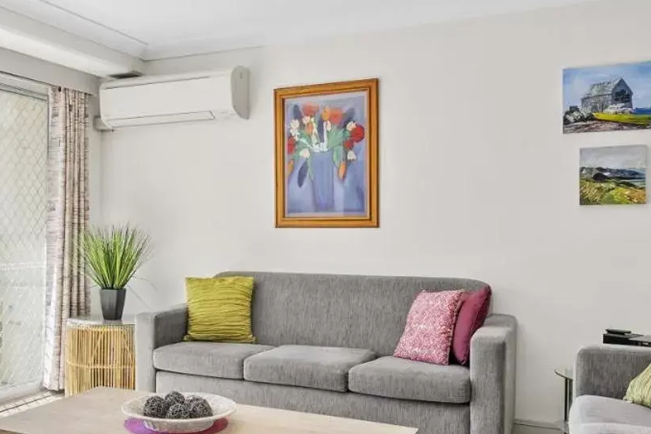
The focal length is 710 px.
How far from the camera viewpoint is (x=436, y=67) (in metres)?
4.64

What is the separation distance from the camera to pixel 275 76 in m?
5.02

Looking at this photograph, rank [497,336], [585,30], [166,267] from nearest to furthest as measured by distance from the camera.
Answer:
1. [497,336]
2. [585,30]
3. [166,267]

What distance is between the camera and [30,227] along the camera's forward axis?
4.87 meters

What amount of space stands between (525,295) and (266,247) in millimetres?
1708

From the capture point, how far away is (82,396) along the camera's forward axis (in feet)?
10.0

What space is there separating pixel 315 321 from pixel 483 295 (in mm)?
1068

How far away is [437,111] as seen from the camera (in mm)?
4636

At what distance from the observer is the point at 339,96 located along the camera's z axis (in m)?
4.84

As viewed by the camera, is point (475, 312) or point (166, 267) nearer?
point (475, 312)

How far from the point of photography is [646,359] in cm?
330

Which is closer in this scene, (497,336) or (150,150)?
(497,336)

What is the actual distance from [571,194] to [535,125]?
450 mm

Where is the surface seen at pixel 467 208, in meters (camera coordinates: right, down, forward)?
(0.84, -0.05, 4.57)

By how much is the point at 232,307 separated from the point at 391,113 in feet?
5.36

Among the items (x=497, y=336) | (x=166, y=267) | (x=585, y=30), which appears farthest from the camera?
(x=166, y=267)

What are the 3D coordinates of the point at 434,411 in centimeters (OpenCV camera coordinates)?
(52, 98, 369)

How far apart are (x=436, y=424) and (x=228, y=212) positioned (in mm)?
2192

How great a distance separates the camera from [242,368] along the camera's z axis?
407 cm

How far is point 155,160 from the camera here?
17.4 feet

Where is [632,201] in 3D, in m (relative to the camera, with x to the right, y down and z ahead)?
(1.65, -0.08, 4.27)

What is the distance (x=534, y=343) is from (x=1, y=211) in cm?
353

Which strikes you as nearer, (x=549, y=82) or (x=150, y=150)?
(x=549, y=82)
